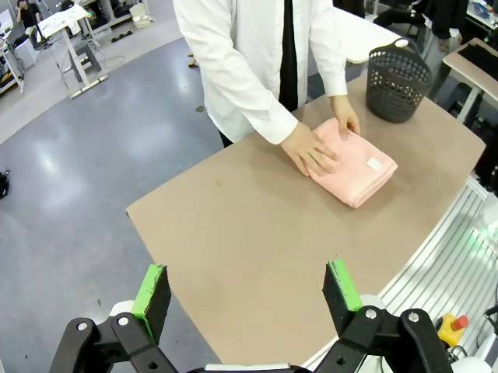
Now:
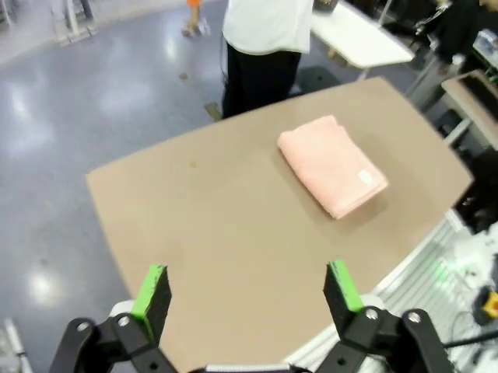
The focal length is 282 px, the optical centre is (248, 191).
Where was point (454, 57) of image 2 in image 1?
[450, 30]
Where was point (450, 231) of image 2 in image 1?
[476, 200]
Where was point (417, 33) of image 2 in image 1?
[412, 14]
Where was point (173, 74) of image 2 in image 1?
[190, 109]
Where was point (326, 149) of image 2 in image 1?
[335, 146]
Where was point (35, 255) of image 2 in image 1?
[87, 296]
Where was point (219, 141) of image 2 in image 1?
[238, 159]
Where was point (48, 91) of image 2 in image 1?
[74, 144]
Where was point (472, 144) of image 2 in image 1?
[489, 113]
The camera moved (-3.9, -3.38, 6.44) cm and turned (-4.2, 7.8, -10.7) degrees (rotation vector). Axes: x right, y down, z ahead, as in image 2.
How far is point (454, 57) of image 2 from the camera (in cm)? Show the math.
Match in image 1: (450, 30)
Lens distortion: too large to triangulate
Estimated depth ≈ 153.8 cm
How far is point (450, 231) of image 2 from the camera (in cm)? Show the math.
Match in image 1: (476, 200)
Lens distortion: too large to triangulate
Estimated depth ≈ 90.5 cm
